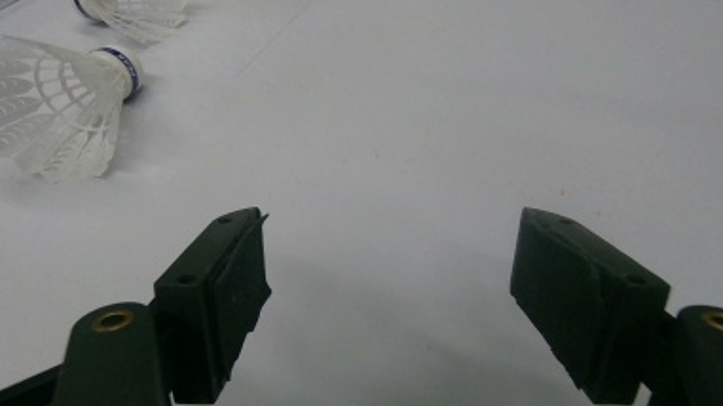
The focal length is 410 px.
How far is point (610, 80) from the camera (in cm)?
19.5
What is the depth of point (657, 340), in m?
0.065
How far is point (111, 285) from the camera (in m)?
0.148
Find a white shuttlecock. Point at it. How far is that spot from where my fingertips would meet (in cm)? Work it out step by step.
Where the fingertips would meet: pixel (388, 249), depth ≈ 11.2 cm
White shuttlecock: pixel (42, 92), depth ≈ 19.0 cm
Forward = object depth - fingertip depth = 19.0 - 11.2 = 7.8 cm
Right of the fingertips ≈ -15.5 cm
Down from the fingertips ≈ -6.9 cm
Total distance = √(forward² + right² + down²) = √(7.8² + (-15.5)² + (-6.9)²) = 18.7 cm
